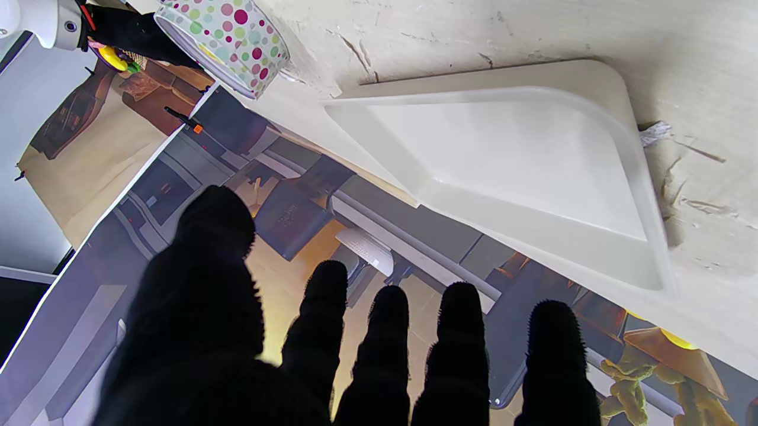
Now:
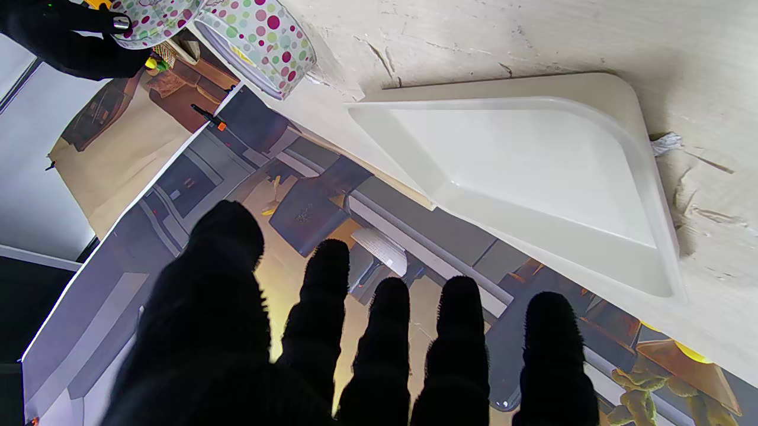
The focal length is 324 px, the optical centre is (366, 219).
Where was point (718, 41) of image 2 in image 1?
[712, 21]
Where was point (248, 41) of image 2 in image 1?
[214, 37]
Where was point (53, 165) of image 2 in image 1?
[23, 175]
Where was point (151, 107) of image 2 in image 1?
[125, 111]
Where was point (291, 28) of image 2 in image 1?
[260, 23]
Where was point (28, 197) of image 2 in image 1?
out of view
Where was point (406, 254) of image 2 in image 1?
[392, 253]
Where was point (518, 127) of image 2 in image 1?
[501, 120]
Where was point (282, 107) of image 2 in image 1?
[258, 107]
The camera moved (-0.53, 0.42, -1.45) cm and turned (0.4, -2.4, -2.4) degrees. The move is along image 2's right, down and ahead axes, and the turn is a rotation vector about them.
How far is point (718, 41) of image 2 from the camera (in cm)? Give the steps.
Same point in image 1: (712, 21)
Lens distortion: too large to triangulate
Depth ≈ 12.5 cm
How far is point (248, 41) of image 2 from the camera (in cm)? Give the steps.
Same point in image 1: (214, 37)
Lens distortion: small
With the camera's turn undone = (214, 37) rotated by (-0.4, 2.4, 2.4) degrees = (238, 37)
Parallax in x = 238 − 248 = -10 px
Pixels from centre = 238 − 366 = -128 px
Depth = (focal length × move right − pixels from centre × move ahead) ÷ parallax = (324 × (-0.53) − (-128) × (-1.45)) ÷ (-10) = (-171.72 − 185.6) ÷ (-10) = -357.32 ÷ (-10) = 35.7 cm
